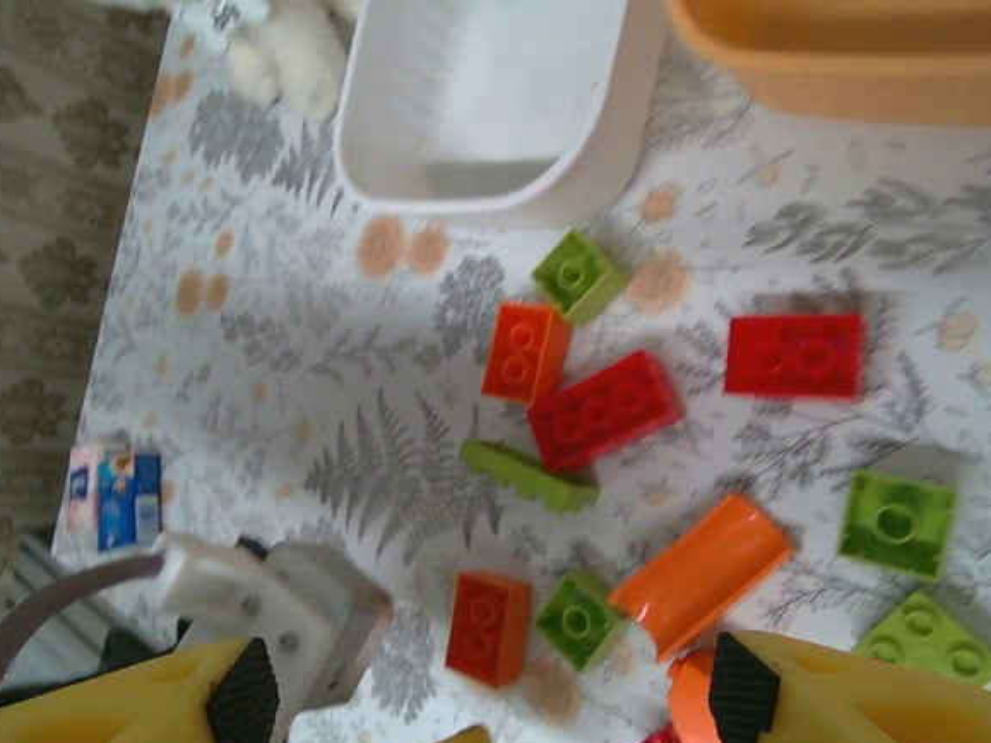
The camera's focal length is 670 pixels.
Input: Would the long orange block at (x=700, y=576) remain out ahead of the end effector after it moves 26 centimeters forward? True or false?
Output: false
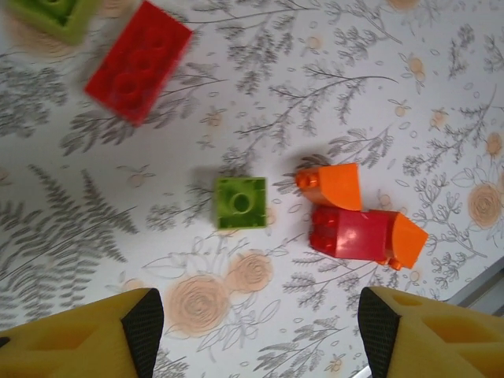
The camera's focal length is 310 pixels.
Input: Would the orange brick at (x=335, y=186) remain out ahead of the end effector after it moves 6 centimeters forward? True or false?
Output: true
